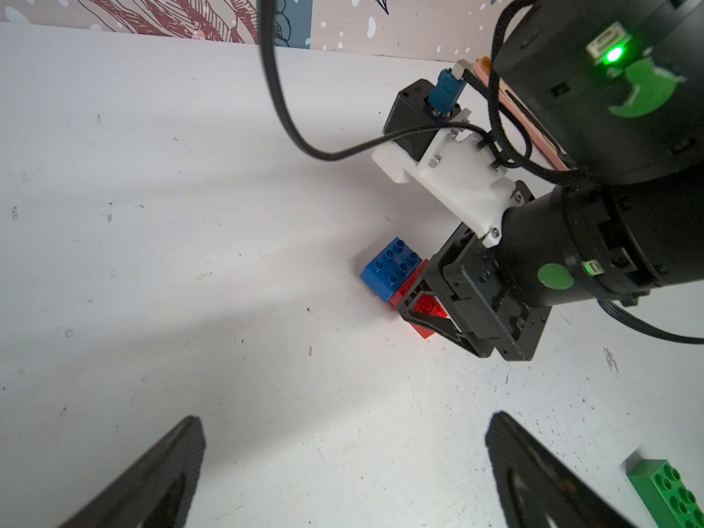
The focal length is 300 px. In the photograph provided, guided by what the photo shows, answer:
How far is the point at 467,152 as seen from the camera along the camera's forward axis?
192mm

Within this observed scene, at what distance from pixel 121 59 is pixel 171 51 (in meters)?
0.058

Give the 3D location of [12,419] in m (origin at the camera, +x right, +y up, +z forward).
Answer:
(-0.204, -0.088, 0.173)

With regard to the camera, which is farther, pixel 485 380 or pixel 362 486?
pixel 485 380

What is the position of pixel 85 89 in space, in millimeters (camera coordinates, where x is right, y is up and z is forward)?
(-282, 173, 300)

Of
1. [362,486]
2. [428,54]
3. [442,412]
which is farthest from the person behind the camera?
[428,54]

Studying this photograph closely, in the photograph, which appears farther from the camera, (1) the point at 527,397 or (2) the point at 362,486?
(1) the point at 527,397

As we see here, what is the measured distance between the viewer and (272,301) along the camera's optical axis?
0.835 feet

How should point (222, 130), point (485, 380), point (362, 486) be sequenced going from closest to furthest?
point (362, 486), point (485, 380), point (222, 130)

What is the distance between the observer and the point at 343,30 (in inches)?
19.78

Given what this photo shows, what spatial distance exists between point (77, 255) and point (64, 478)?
0.472 feet

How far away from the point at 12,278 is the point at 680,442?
23.89 inches

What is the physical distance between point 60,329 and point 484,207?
0.969 ft

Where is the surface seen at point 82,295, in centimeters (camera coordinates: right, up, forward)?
(-20.0, -2.2, 21.4)

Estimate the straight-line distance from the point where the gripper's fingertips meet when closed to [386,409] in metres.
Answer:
0.160

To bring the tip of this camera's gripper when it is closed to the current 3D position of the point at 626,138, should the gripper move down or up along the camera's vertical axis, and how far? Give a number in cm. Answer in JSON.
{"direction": "up", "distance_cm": 8.7}

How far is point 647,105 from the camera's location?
0.090 m

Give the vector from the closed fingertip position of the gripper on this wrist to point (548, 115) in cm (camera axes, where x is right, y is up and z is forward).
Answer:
(7.5, 10.0, 1.3)

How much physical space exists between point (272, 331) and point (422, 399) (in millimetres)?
137

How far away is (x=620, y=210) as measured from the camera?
0.427 feet

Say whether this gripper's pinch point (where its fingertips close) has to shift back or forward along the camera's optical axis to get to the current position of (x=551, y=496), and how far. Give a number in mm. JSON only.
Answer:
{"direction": "back", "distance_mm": 27}

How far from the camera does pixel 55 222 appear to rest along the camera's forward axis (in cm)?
23.1

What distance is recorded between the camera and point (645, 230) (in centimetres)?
12.5

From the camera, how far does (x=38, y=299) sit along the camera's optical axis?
20.4 cm

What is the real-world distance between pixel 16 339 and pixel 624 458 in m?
0.499

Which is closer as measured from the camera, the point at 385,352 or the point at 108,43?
the point at 385,352

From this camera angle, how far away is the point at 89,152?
267 mm
